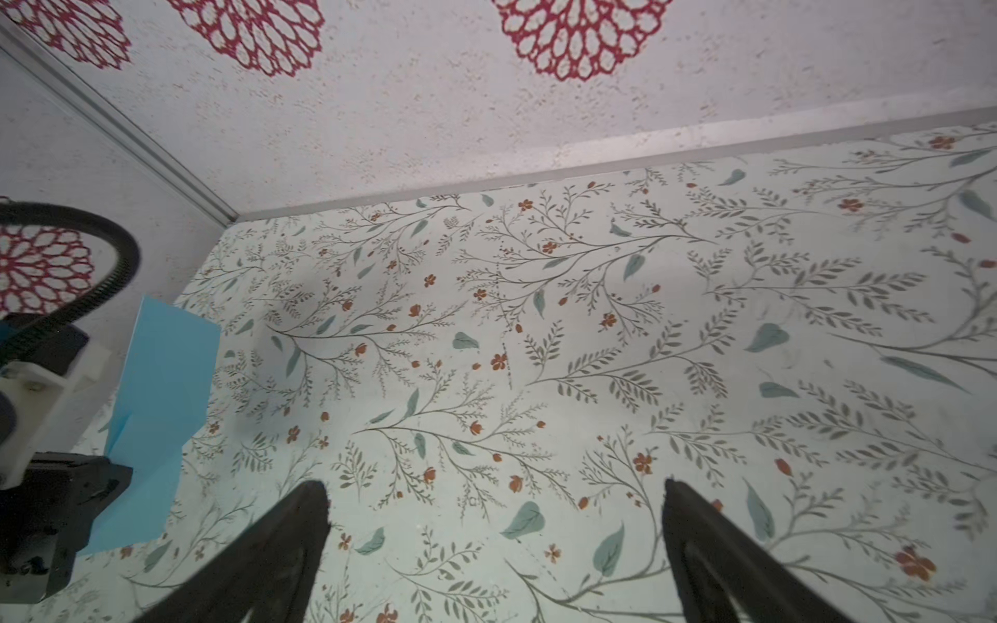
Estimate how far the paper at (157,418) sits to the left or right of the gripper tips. Left by 30.4 centimetres
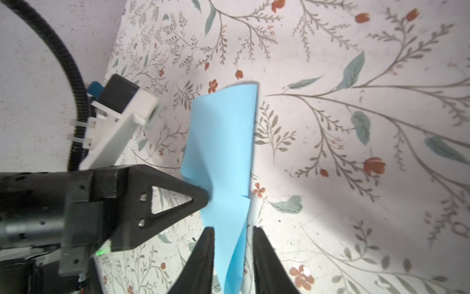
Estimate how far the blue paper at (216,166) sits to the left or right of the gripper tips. Left by 1.8 centimetres
